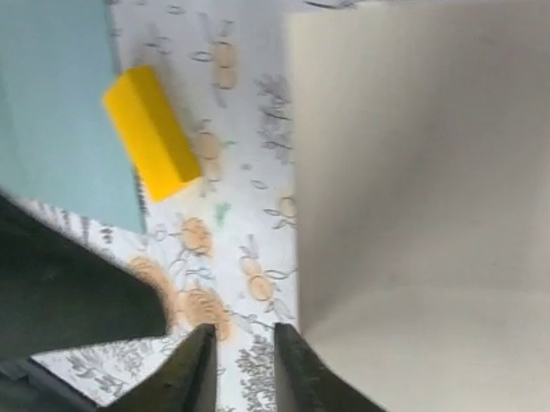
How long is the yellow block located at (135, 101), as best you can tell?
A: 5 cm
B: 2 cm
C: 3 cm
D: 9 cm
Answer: A: 5 cm
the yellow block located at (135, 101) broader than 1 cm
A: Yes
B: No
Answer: A: Yes
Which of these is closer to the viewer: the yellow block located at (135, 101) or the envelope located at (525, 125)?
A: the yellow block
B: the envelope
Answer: B: the envelope
